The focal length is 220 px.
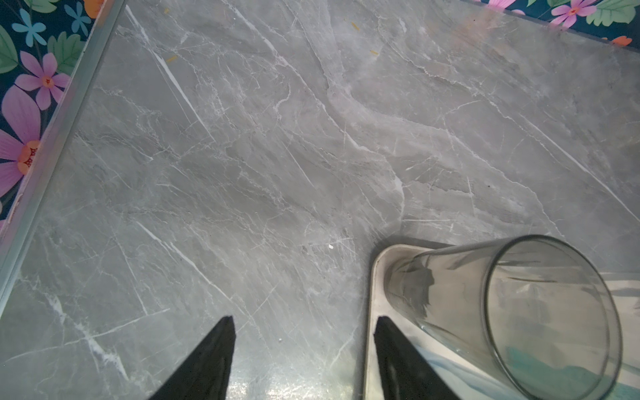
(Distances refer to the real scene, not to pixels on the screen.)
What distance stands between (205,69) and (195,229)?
18.7cm

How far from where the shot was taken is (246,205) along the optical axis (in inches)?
9.99

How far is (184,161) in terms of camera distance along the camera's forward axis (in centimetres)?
25.5

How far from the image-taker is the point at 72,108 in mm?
257

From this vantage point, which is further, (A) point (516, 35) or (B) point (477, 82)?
(A) point (516, 35)

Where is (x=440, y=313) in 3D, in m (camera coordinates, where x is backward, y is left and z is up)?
(-0.153, -0.091, -0.071)

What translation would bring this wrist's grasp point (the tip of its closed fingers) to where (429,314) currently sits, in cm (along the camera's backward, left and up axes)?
(-7.2, -9.1, -2.7)

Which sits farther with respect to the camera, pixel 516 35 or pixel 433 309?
pixel 516 35

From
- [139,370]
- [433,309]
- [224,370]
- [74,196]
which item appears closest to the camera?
[224,370]

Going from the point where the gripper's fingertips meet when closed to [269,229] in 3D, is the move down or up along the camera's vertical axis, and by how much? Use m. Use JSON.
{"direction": "up", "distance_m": 0.021}

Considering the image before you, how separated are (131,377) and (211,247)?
0.127 metres

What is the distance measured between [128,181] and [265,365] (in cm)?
23.2

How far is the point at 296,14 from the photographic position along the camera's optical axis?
1.035 ft

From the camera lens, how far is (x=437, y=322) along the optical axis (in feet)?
0.516

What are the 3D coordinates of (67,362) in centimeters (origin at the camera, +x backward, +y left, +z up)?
(-20.4, 21.9, -13.8)

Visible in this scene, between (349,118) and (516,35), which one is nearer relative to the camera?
(349,118)

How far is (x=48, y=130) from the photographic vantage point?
25.6 cm

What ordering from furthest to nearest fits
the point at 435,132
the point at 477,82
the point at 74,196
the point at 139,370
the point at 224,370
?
the point at 477,82
the point at 435,132
the point at 74,196
the point at 139,370
the point at 224,370

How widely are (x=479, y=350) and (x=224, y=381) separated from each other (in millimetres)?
131

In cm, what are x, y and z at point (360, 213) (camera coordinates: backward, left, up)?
(-26.9, -6.3, -1.4)

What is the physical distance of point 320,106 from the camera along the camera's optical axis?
0.956 feet

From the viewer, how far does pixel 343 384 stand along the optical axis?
230 mm

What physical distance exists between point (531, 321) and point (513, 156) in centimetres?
24.6

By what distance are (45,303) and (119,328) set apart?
0.072 meters

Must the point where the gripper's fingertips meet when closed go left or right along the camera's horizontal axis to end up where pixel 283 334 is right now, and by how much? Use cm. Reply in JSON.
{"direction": "left", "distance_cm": 2.3}

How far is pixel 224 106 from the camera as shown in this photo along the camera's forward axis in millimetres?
274

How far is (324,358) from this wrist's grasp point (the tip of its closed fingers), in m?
0.172
